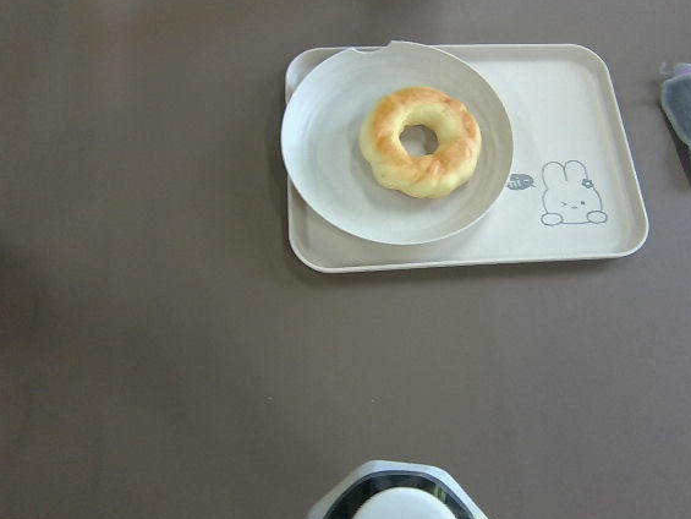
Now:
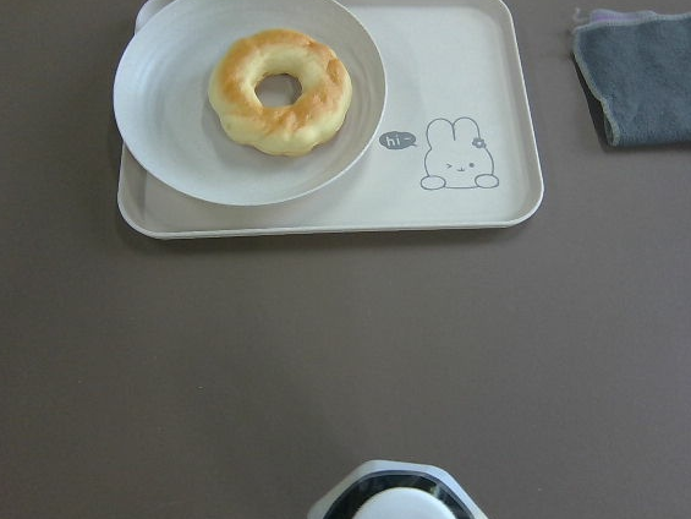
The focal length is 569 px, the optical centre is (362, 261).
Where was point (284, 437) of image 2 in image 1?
[448, 441]
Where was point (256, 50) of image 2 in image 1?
[400, 106]
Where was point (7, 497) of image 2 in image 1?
[223, 497]
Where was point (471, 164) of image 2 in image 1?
[582, 202]
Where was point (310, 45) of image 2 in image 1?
[445, 101]
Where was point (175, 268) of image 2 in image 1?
[341, 297]
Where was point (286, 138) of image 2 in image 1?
[433, 184]
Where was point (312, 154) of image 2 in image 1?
[449, 196]
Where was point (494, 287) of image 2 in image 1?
[611, 310]
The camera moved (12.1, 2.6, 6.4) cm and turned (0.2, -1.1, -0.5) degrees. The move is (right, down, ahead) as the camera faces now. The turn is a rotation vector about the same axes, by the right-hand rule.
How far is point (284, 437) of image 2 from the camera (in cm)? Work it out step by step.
In image 1: (448, 441)
Lens distortion: small
Corrected for the turn = (448, 441) rotated by (-0.2, 1.1, 0.5) degrees = (458, 445)
Disparity in x = 458 − 284 = 174 px
Pixels from centre = 458 − 362 = 96 px
Depth = (focal length × move right − pixels from centre × move ahead) ÷ disparity = (569 × 12.1 − 96 × 6.4) ÷ 174 = (6884.9 − 614.4) ÷ 174 = 6270.5 ÷ 174 = 36.0 cm
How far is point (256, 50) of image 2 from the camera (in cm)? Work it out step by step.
In image 1: (400, 106)
Lens distortion: small
Corrected for the turn = (400, 106) rotated by (-0.2, 1.1, 0.5) degrees = (412, 108)
Disparity in x = 412 − 256 = 156 px
Pixels from centre = 412 − 362 = 50 px
Depth = (focal length × move right − pixels from centre × move ahead) ÷ disparity = (569 × 12.1 − 50 × 6.4) ÷ 156 = (6884.9 − 320) ÷ 156 = 6564.9 ÷ 156 = 42.1 cm
